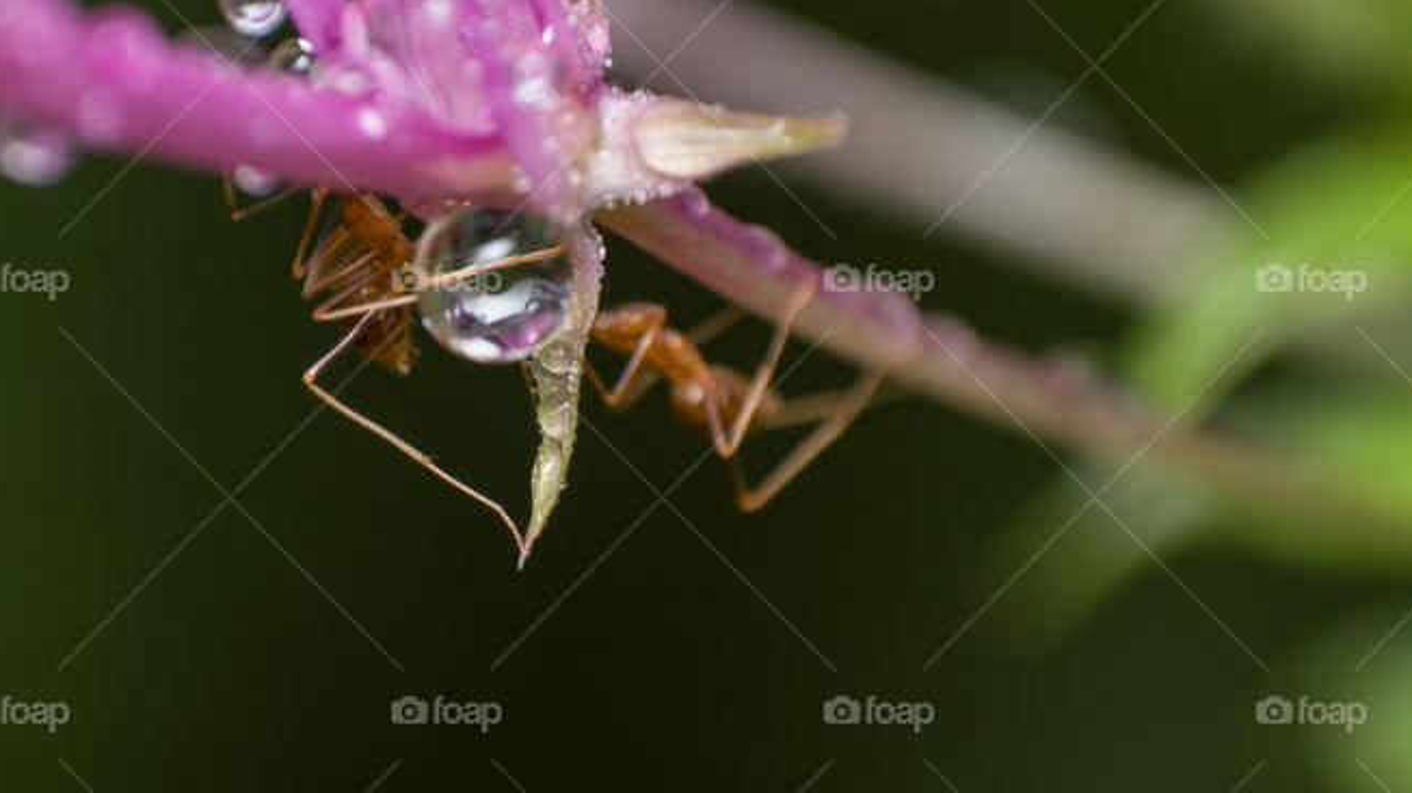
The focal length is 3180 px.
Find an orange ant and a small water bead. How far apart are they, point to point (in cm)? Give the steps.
Orange ant: at (636, 331), depth ≈ 7.1 cm
Small water bead: at (498, 290), depth ≈ 6.2 cm
Gap across the image ≈ 0.3 cm
Depth gap = 7.1 − 6.2 = 0.9 cm
Straight-line distance = √(gap across the image² + depth gap²) = √(0.3² + 0.9²) = 0.9 cm
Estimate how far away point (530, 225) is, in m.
0.061
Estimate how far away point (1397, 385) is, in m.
0.093
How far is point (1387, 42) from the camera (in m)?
0.091
